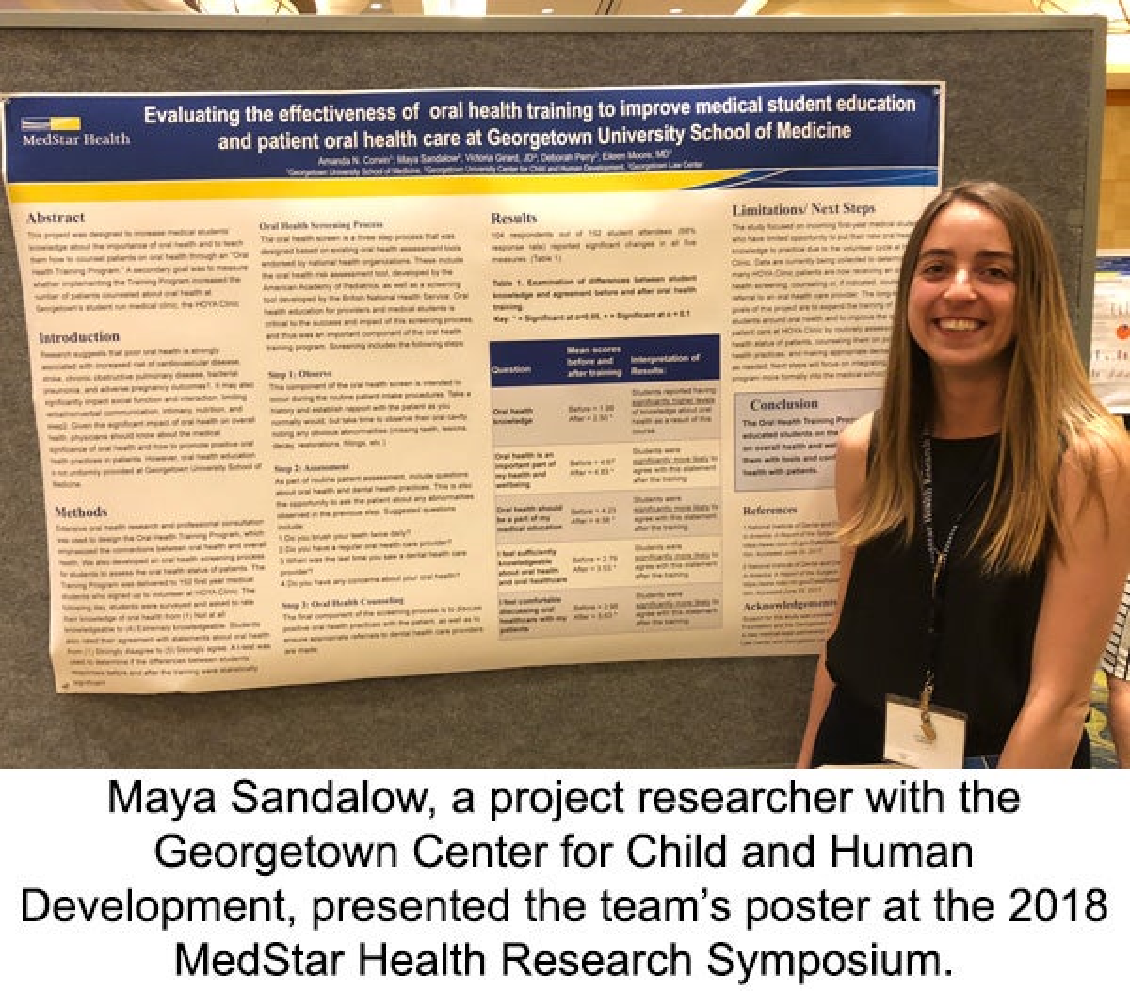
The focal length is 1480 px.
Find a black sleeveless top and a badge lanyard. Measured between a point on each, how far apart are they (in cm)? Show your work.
Black sleeveless top: pixel (967, 618), depth: about 176.2 cm
Badge lanyard: pixel (938, 569), depth: about 178.0 cm
Offset across the image: about 6.4 cm
Depth offset = 178.0 - 176.2 = 1.8 cm
Straight-line distance = sqrt(offset across the image^2 + depth offset^2) = sqrt(6.4^2 + 1.8^2) = 6.6 cm
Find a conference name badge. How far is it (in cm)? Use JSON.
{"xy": [923, 735], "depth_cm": 179.0}
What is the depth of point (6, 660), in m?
1.963
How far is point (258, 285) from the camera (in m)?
1.900
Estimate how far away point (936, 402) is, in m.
1.867
